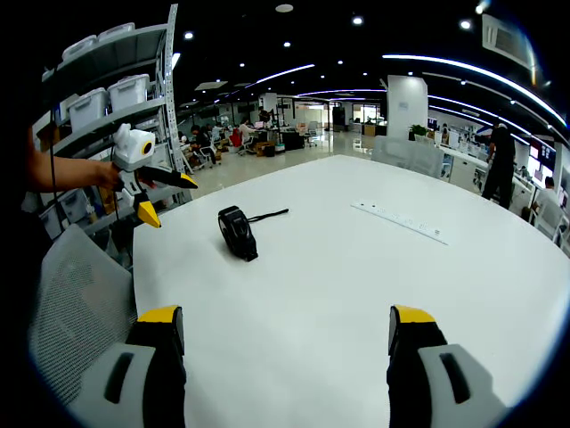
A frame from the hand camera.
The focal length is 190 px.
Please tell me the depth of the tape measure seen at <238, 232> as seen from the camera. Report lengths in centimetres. 33.4
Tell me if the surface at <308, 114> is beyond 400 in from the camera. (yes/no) no
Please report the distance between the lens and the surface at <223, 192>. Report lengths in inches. 26.4
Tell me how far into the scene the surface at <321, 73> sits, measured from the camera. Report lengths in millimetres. 4389
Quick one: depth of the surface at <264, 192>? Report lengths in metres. 0.637
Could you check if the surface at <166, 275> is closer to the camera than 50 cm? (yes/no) yes
